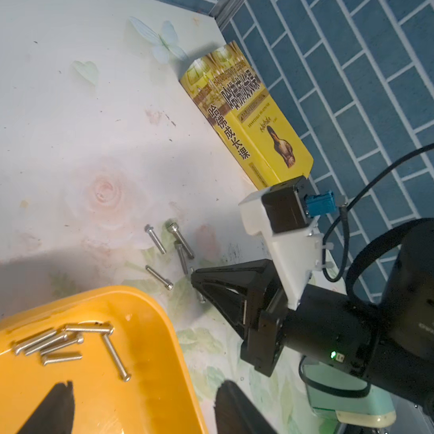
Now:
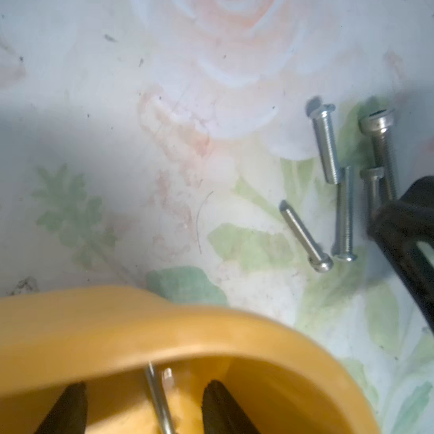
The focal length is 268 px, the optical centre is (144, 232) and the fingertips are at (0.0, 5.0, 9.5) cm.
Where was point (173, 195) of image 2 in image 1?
[101, 273]
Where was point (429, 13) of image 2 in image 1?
[181, 185]
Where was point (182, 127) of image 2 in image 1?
[98, 248]
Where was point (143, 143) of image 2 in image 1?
[85, 256]
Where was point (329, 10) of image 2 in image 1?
[141, 194]
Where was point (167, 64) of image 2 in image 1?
[88, 228]
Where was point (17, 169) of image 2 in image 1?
[43, 276]
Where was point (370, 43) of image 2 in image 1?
[161, 200]
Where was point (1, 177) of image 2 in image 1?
[37, 280]
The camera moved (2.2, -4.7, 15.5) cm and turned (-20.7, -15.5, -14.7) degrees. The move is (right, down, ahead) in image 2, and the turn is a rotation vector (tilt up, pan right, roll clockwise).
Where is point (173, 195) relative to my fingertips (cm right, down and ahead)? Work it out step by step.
Match in image 1: (101, 273)
Lens distortion: small, but non-square pixels can throw off triangulation
Depth ~ 10.2 cm
Right of the camera = (x - centre x) * depth / focal length = (173 - 144) * 10.2 / 268 = 1.1 cm
Down from the camera = (y - centre y) * depth / focal length = (195 - 232) * 10.2 / 268 = -1.4 cm
From the fingertips = (right, down, depth) - fingertips = (1.1, -1.4, 10.2) - (0.0, 5.0, 9.5) = (1.1, -6.4, 0.7) cm
Between the fingers? no
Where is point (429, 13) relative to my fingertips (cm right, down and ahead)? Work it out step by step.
Match in image 1: (181, 185)
Lens distortion: small
With the camera's turn undone = (181, 185) rotated by (20.7, 15.5, 14.7) degrees = (300, 89)
Parallax in x = 300 - 429 = -129 px
Pixels from centre = 300 - 144 = 156 px
Depth = (focal length * move right - pixels from centre * move ahead) / parallax = (268 * 2.2 - 156 * 15.5) / (-129) = (589.6 - 2418) / (-129) = -1828.4 / (-129) = 14.2 cm
Right of the camera ~ 15.1 cm
Down from the camera ~ -10.9 cm
From the fingertips = (right, down, depth) - fingertips = (15.1, -10.9, 14.2) - (0.0, 5.0, 9.5) = (15.1, -15.9, 4.7) cm
Between the fingers? no
